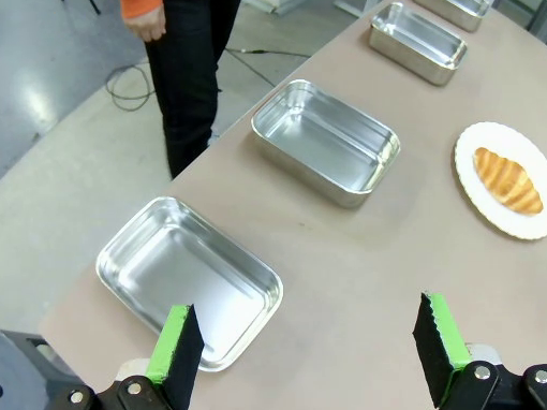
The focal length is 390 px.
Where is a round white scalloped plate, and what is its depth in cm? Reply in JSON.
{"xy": [499, 138], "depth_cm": 60.2}
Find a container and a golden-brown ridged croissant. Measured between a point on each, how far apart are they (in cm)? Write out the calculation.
Container: pixel (167, 259), depth ≈ 45.1 cm
Golden-brown ridged croissant: pixel (504, 176), depth ≈ 53.2 cm
Difference in the image plane ≈ 49.5 cm
Depth difference = 53.2 − 45.1 = 8.1 cm
Straight-line distance = √(difference in the image plane² + depth difference²) = √(49.5² + 8.1²) = 50.2 cm
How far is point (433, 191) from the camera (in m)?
0.544
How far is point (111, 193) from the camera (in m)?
1.478
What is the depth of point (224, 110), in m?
1.710
